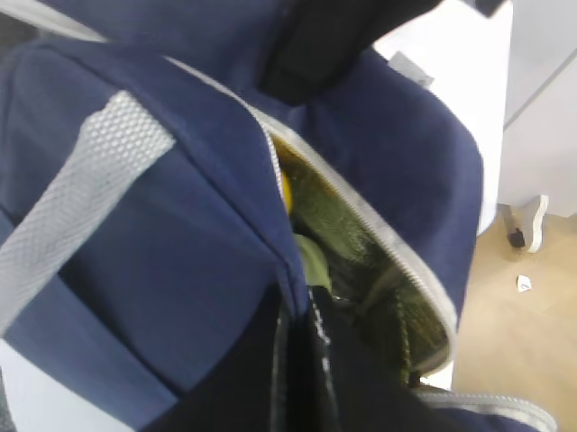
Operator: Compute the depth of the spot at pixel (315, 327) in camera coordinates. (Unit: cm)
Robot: 9.2
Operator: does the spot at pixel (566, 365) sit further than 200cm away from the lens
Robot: no
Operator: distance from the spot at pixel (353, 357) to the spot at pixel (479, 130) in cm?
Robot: 45.5
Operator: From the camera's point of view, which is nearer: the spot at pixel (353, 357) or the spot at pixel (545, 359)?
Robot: spot at pixel (353, 357)
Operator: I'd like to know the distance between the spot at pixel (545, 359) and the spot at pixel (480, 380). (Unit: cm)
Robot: 21.7
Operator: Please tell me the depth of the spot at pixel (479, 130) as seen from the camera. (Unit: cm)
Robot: 48.1
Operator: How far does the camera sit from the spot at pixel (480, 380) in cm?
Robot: 112.8
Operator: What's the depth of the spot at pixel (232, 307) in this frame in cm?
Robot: 11.4
